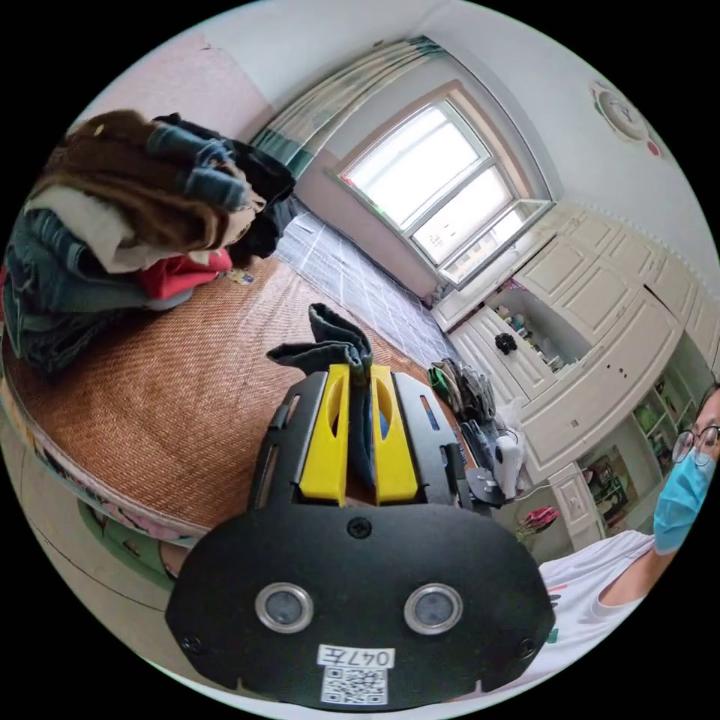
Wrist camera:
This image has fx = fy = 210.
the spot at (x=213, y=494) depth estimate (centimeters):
36.2
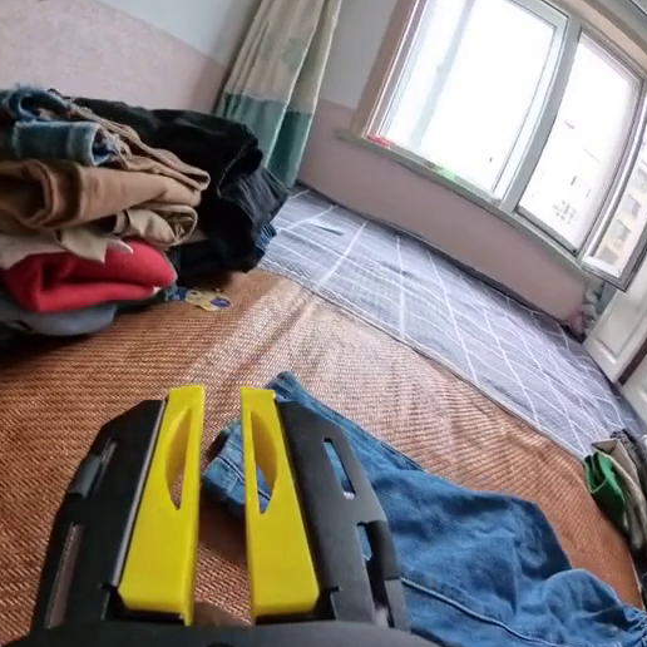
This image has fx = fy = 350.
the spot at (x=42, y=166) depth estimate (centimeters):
28.7
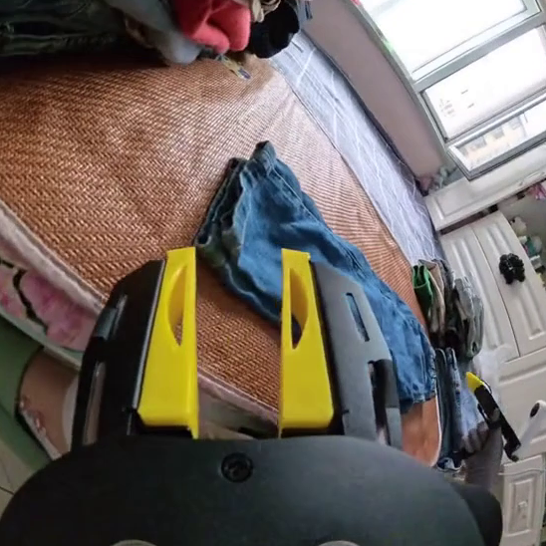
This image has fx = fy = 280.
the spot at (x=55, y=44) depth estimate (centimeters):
26.6
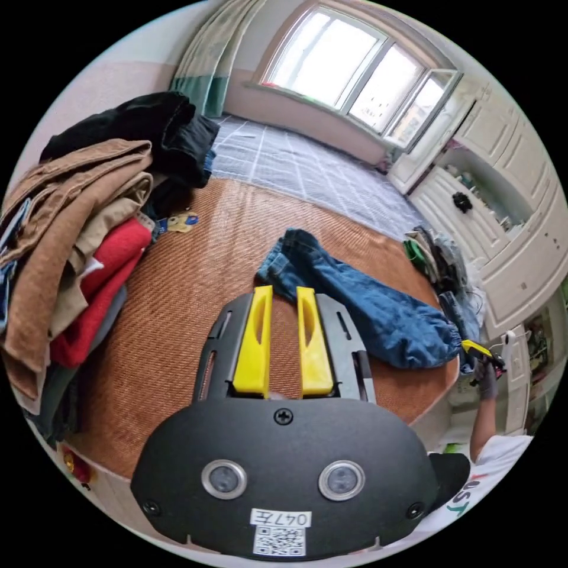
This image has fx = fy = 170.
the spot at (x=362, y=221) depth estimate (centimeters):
130.9
